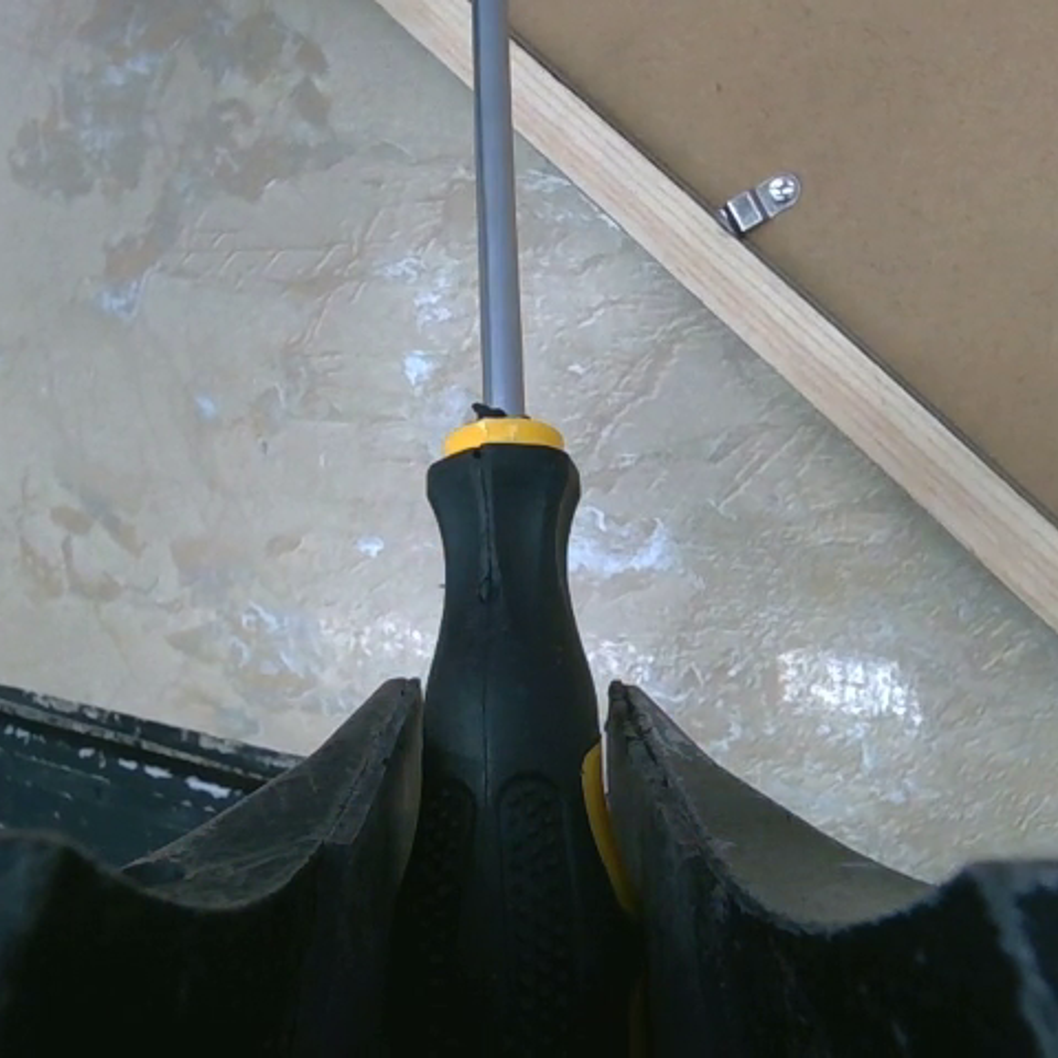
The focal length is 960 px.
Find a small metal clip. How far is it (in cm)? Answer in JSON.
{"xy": [772, 197], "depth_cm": 21.1}
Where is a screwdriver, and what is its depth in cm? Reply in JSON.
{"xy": [512, 931], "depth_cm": 9.8}
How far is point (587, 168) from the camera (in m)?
0.225
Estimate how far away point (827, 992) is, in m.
0.049
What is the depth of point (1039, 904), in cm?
3.5
